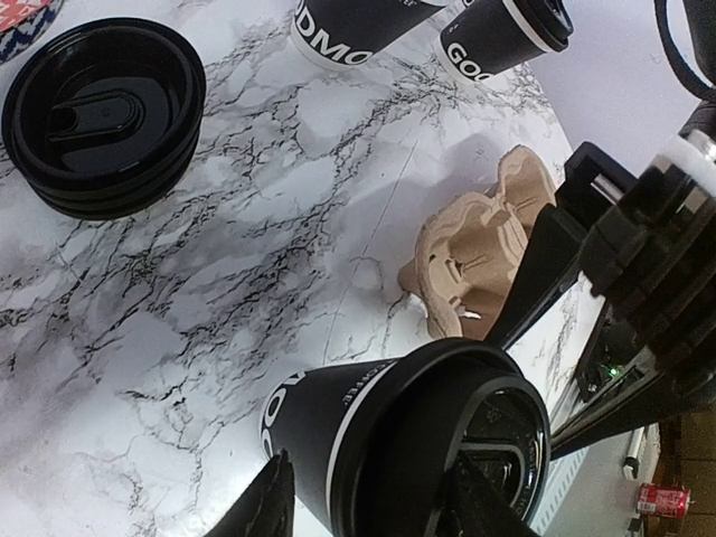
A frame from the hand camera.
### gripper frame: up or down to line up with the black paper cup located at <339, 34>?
up

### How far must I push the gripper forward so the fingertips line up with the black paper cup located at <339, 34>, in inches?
7.3

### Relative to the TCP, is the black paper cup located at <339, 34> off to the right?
No

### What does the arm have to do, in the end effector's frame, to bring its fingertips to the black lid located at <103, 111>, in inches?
left: 4.6, up: 3.9, forward: 3.3

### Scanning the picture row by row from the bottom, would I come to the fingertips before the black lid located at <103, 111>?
Yes

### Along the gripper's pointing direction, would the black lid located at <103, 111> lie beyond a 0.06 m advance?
Yes

